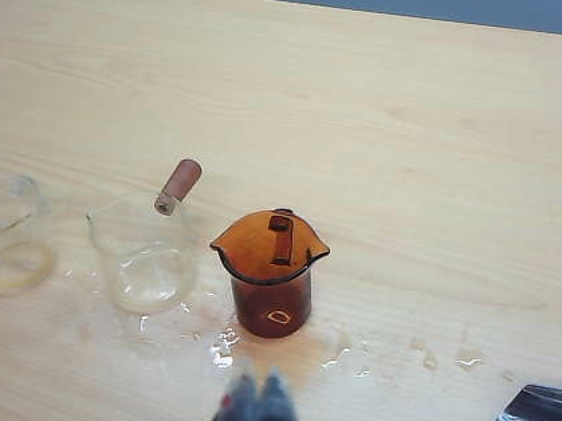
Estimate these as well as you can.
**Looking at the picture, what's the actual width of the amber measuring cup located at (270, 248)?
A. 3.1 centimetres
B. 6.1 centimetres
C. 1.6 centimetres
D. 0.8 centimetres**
B

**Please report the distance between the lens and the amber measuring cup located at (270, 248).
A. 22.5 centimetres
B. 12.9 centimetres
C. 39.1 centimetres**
C

